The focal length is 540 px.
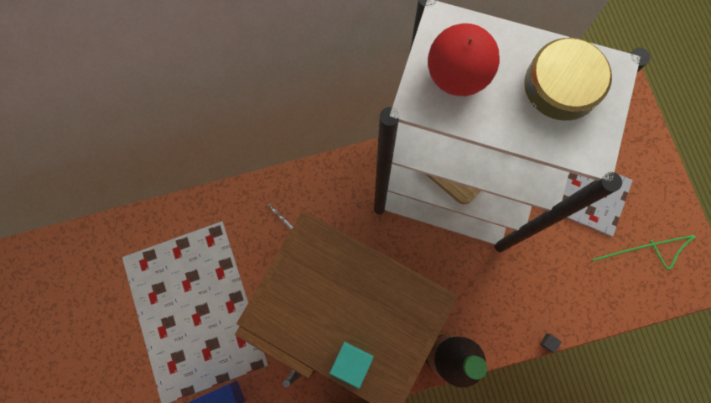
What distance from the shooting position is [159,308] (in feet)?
3.472

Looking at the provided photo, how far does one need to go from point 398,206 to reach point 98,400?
68.1 cm

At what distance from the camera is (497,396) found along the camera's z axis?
1729mm

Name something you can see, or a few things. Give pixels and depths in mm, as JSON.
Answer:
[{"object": "can", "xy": [568, 79], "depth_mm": 572}, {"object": "cube", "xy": [351, 364], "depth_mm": 723}]

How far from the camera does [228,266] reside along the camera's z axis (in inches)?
42.27

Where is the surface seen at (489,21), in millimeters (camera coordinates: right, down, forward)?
(155, -208, 627)

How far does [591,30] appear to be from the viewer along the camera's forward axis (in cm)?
200.3

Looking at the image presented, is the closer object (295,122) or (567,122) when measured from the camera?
(567,122)

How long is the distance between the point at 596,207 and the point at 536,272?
17.8 cm

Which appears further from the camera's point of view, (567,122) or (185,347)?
(185,347)

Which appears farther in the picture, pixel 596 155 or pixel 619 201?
pixel 619 201

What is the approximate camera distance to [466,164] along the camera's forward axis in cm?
76.0

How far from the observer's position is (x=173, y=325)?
1051mm

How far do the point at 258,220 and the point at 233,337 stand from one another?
0.764ft

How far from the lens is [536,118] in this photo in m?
0.600

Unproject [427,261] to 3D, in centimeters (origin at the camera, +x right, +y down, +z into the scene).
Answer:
(14.1, 11.8, 106.8)

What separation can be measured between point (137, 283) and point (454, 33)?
0.813 meters

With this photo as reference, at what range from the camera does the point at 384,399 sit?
755 mm
